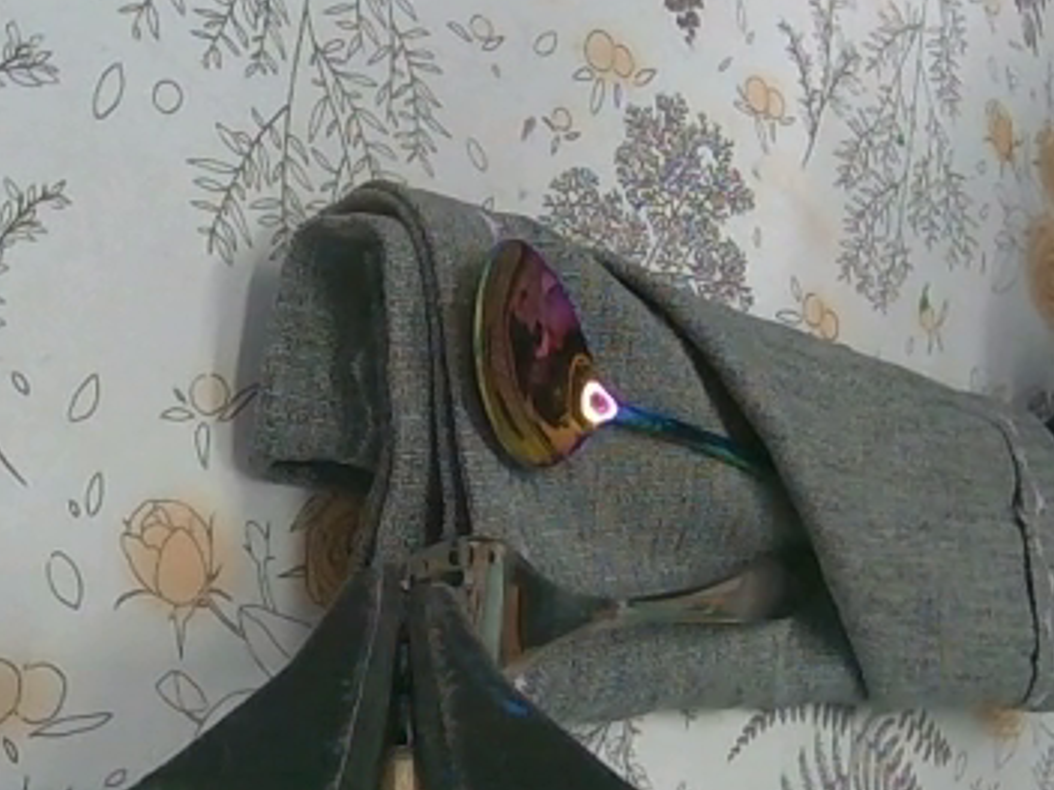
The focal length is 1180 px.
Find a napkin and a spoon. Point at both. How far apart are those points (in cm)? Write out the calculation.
Napkin: at (947, 522), depth ≈ 30.3 cm
Spoon: at (546, 402), depth ≈ 20.8 cm
Gap in the image plane ≈ 11.8 cm
Depth gap = 30.3 - 20.8 = 9.5 cm
Distance = √(gap in the image plane² + depth gap²) = √(11.8² + 9.5²) = 15.1 cm
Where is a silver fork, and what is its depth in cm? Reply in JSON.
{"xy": [528, 611], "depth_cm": 21.9}
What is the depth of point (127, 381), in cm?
20.5
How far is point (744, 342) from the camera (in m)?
0.26
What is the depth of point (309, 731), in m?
0.10
